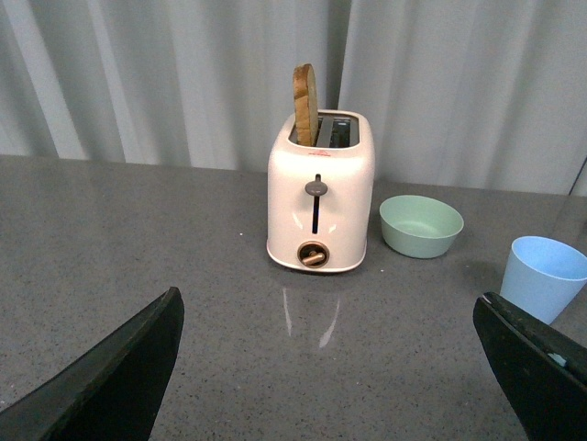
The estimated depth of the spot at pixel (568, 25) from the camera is 22.1 in.
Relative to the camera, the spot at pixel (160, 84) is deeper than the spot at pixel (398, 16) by 4.8 in.
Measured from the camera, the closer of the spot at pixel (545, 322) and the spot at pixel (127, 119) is the spot at pixel (545, 322).
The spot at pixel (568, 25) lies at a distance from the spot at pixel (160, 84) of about 27.3 in.
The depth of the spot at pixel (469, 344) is 15.4 in.
